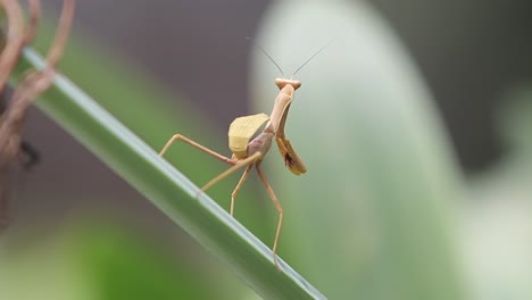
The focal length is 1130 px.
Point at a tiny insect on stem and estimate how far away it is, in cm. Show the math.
Position in the image: (257, 144)
Endpoints: (232, 215), (330, 42)
Apparent size = sqrt((330 - 232)^2 + (215 - 42)^2) = 199 px
True size: about 2.8 cm
Distance from the camera = focal length * true size / apparent size = 1130 * 2.8 / 199 = 15.9 cm
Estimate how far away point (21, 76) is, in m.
0.131
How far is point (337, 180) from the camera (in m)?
0.221
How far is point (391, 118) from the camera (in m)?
0.225
